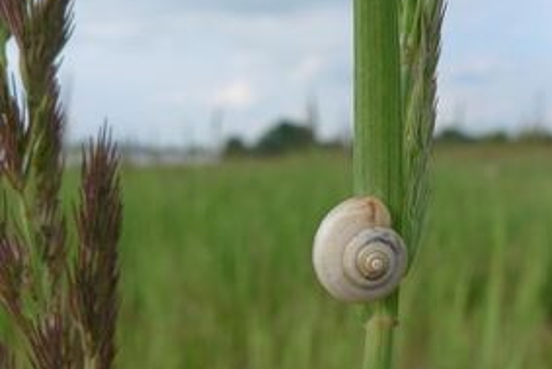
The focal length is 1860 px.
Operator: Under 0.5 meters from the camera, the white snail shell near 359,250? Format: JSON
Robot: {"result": true}
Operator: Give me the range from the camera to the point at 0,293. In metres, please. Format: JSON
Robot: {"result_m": 0.270}
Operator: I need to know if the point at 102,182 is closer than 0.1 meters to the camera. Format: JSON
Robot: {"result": false}
